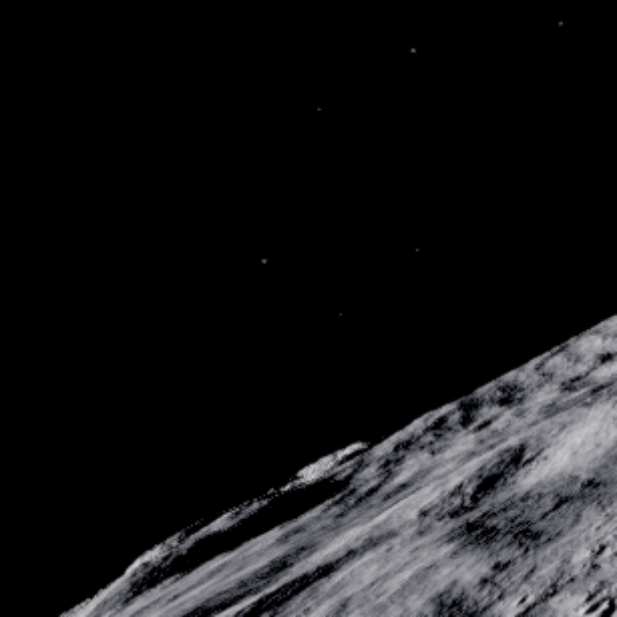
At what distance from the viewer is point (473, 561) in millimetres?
30897

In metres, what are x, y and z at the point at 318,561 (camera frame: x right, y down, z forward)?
(1.29, 25.89, 62.92)

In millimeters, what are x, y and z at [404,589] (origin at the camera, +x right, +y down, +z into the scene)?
(5218, 15170, 32412)

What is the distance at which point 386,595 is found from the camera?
33.2m

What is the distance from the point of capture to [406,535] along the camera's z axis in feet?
174

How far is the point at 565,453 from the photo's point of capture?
167 ft

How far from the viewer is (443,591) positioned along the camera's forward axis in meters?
28.3

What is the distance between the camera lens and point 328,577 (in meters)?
51.0

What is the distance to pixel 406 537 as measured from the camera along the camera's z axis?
51.6 m

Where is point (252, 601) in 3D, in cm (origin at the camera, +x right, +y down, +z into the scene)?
(-471, 2649, 5619)

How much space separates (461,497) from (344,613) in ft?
89.2

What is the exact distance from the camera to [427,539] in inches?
1735

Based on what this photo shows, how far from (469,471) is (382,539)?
1650cm

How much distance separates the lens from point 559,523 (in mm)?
30147
